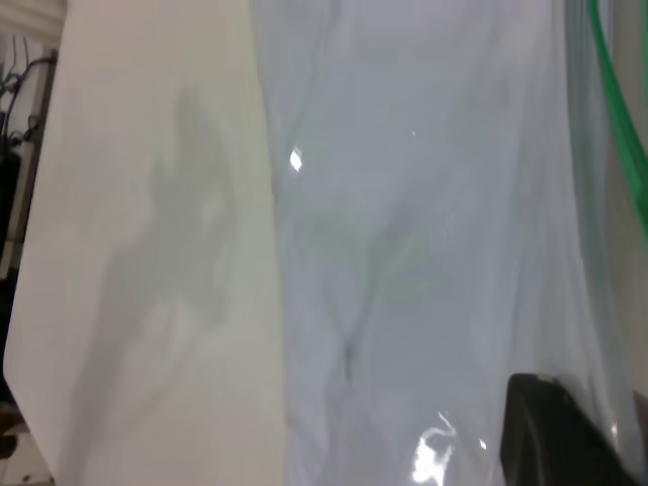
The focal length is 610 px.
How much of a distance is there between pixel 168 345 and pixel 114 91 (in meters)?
0.276

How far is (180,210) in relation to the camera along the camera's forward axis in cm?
43.6

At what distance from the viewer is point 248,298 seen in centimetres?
35.2

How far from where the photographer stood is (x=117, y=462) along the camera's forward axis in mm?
467

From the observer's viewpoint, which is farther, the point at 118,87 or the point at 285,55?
the point at 118,87

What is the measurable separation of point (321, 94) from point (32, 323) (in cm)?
53.4

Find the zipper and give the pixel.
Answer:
[618, 133]

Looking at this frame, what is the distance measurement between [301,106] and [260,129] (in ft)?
0.134

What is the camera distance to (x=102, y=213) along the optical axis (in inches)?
22.26

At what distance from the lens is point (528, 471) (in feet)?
0.313

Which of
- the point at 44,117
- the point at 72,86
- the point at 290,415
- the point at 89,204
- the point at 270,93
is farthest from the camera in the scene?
the point at 44,117

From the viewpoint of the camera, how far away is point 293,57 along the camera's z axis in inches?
13.51

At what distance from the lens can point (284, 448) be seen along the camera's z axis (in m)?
0.308

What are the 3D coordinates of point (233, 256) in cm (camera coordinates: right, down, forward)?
(-5.1, 0.5, 37.1)

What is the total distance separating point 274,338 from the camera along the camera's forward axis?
326 millimetres

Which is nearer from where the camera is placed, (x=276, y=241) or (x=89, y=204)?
(x=276, y=241)

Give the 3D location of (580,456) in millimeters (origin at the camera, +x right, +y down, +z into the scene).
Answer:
(41, 32, 97)

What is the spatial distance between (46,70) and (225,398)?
99.1cm
